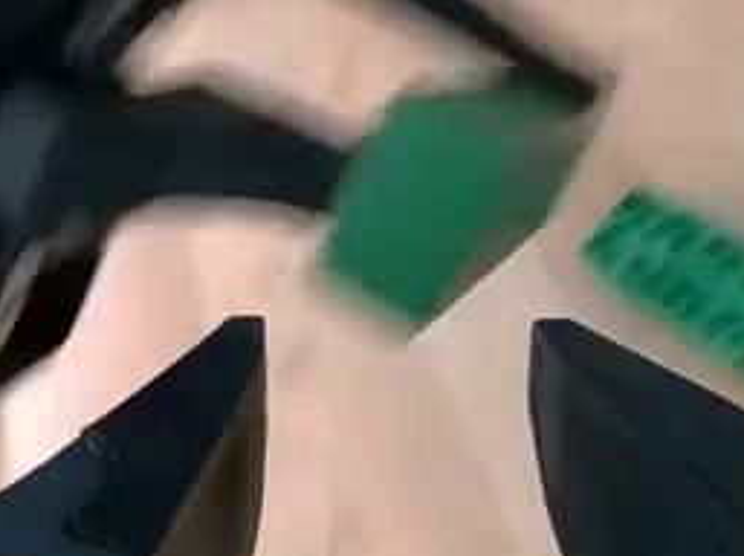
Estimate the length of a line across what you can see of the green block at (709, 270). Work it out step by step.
Actual span ~ 3.0 cm
Edges: (673, 325), (732, 236)
Span in pixels = sqrt((732 - 673)**2 + (325 - 236)**2) = 107 px
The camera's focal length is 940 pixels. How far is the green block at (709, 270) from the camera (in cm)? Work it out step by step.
Distance from the camera = focal length * actual span / span in pixels = 940 * 3.0 / 107 = 26.4 cm
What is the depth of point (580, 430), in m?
0.09
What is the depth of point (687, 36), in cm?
33.3
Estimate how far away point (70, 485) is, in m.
0.07
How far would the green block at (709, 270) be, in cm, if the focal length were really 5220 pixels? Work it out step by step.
Distance from the camera = focal length * actual span / span in pixels = 5220 * 3.0 / 107 = 146.4 cm
